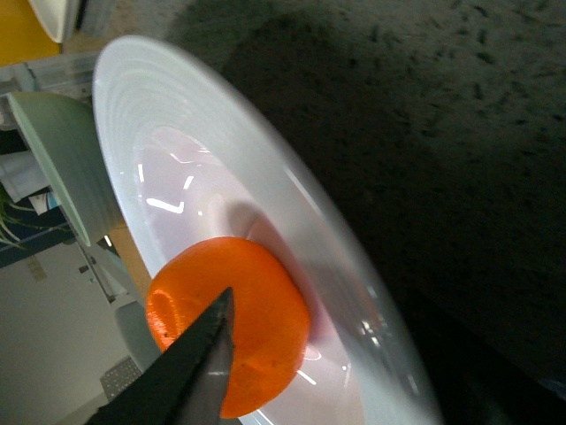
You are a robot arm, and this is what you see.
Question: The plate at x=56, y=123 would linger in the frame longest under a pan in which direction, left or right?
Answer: Left.

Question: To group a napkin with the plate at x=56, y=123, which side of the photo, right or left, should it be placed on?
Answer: Left.

